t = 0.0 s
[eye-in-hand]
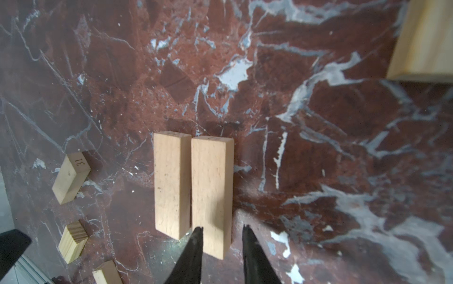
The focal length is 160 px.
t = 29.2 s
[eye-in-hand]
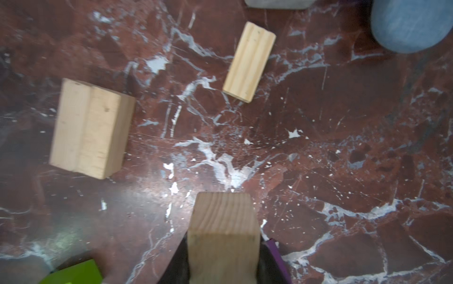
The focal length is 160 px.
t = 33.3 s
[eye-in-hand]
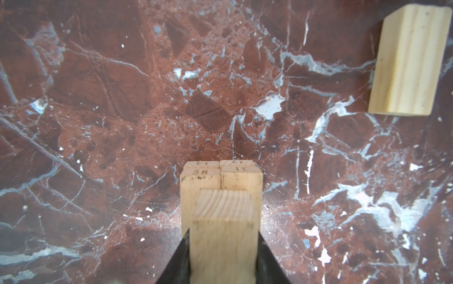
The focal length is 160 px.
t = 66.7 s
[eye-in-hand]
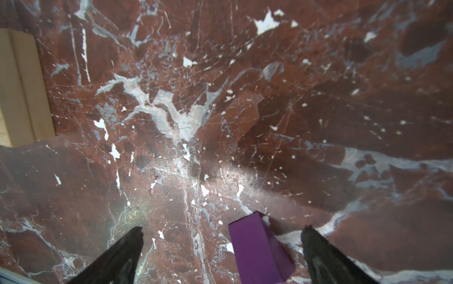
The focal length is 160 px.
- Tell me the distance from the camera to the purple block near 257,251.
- approx. 4.4 inches
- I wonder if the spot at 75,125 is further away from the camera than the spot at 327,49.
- yes
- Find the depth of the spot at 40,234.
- approx. 7.8 inches
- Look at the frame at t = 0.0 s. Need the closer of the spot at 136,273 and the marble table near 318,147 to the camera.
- the marble table near 318,147
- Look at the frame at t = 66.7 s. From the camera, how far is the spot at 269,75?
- approx. 3.7 inches
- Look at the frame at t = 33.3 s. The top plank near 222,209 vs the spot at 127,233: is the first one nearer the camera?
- yes
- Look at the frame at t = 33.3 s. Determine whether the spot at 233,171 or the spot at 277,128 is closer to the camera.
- the spot at 233,171
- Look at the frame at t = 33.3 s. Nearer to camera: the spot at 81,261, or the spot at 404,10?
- the spot at 404,10
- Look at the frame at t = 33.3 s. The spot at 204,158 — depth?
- approx. 4.9 inches
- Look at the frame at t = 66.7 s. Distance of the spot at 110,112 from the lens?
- approx. 4.9 inches
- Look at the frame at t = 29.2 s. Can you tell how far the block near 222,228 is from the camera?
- approx. 2.5 inches
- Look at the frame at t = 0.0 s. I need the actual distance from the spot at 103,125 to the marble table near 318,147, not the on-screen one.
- approx. 7.6 inches
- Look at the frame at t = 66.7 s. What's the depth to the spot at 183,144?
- approx. 4.7 inches
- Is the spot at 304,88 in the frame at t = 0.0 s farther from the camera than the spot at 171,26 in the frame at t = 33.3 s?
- no
